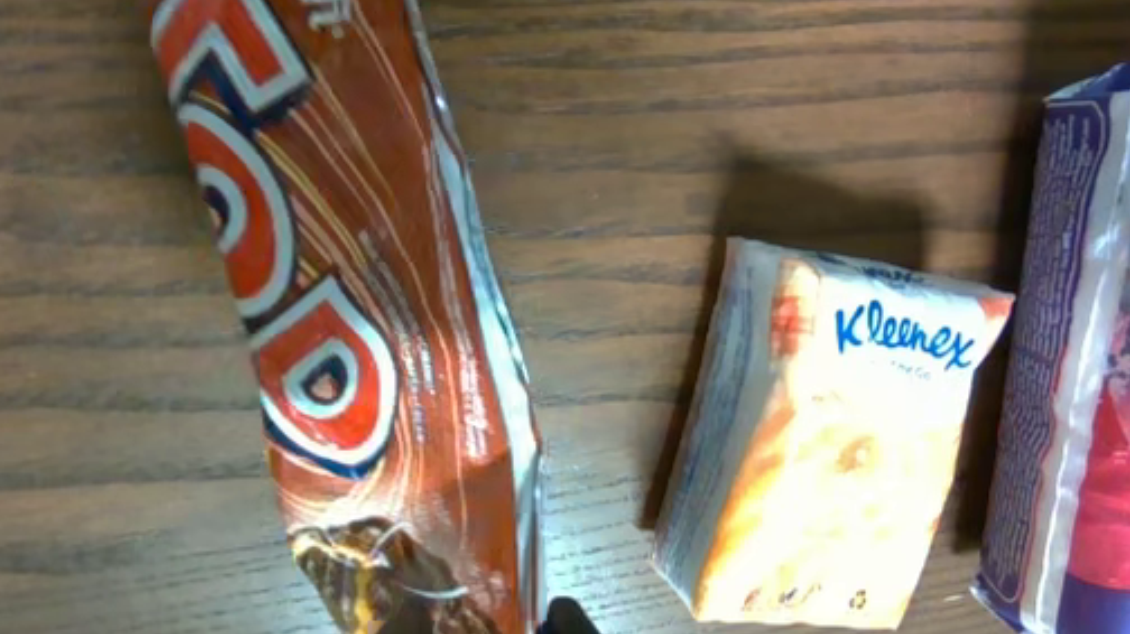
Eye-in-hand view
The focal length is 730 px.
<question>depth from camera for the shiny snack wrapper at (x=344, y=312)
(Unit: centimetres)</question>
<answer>11.3 centimetres</answer>
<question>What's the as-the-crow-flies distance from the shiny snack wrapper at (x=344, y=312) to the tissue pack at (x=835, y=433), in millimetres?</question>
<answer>87 millimetres</answer>
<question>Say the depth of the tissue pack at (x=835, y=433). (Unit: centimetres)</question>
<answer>12.8 centimetres</answer>
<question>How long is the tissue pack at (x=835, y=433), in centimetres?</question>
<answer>7.3 centimetres</answer>
